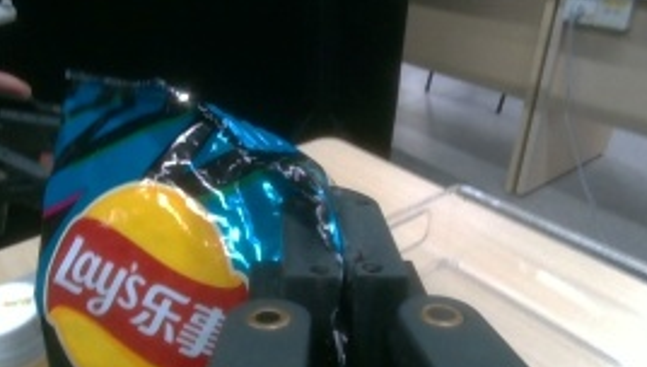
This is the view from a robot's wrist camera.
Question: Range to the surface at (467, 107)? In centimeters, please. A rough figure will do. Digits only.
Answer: 248

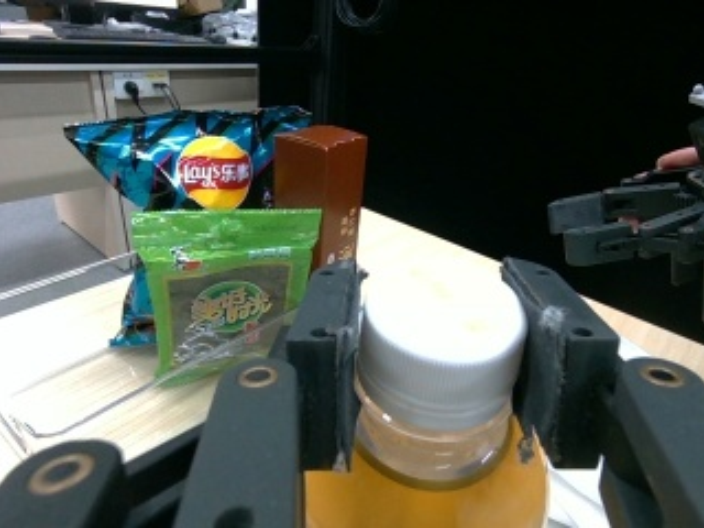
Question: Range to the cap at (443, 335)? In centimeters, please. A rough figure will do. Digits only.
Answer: 8

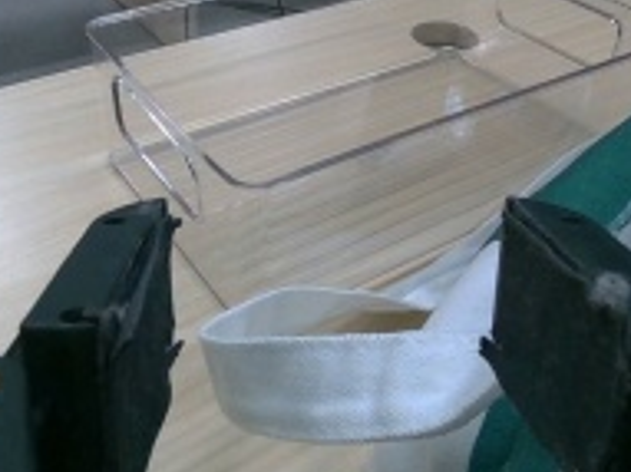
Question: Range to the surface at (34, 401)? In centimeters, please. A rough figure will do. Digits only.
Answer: 7

